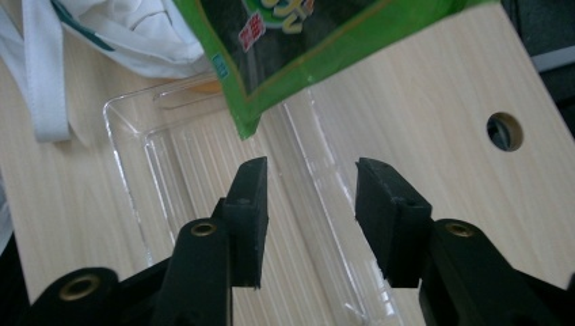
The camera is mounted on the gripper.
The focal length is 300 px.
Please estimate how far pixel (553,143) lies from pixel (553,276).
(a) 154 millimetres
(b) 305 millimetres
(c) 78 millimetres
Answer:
(a)
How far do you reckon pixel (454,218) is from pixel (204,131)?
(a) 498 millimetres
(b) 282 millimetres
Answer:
(b)
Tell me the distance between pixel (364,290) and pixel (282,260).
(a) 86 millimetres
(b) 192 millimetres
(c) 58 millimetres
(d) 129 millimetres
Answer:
(a)
